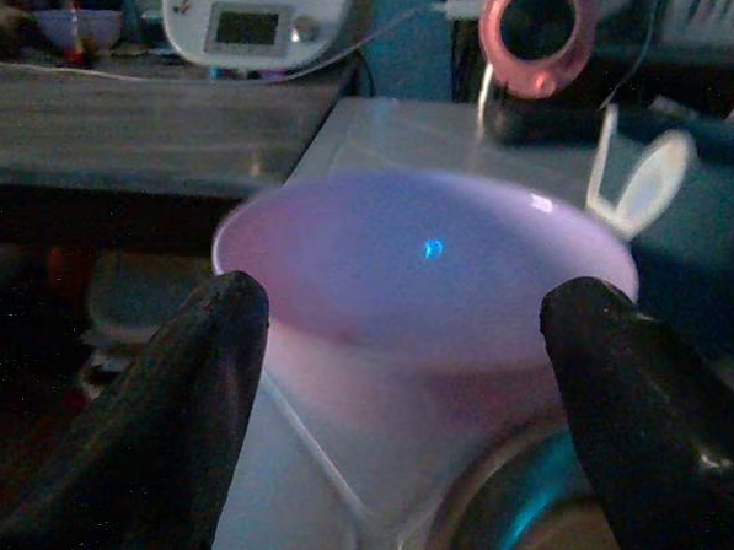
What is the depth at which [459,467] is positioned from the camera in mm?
155

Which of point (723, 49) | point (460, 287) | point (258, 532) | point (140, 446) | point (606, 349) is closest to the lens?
point (140, 446)

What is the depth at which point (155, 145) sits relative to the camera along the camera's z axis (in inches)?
17.15

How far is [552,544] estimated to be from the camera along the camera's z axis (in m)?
0.13

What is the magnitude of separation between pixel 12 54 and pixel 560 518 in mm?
965

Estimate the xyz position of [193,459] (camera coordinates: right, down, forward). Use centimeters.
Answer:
(-2.3, 2.5, 6.6)

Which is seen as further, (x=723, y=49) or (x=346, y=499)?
(x=723, y=49)

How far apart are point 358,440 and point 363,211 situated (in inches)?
3.78

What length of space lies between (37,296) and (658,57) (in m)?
1.13

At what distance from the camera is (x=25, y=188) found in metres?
0.39

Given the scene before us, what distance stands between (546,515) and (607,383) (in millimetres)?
79

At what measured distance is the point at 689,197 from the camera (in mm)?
165

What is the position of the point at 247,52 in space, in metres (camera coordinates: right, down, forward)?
(-0.162, -0.303, 0.668)

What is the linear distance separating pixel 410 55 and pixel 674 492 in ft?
2.85

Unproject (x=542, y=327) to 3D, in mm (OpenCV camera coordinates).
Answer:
(36, 11, 103)

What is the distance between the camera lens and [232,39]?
671 mm

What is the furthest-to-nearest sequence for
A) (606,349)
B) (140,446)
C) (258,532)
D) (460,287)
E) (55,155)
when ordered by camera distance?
(55,155) > (460,287) > (258,532) > (606,349) > (140,446)

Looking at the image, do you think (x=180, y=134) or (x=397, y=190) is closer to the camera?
(x=397, y=190)

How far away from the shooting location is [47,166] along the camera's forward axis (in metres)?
0.39

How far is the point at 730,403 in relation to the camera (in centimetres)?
6.1

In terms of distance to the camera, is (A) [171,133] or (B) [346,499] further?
(A) [171,133]

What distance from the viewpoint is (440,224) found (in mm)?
217
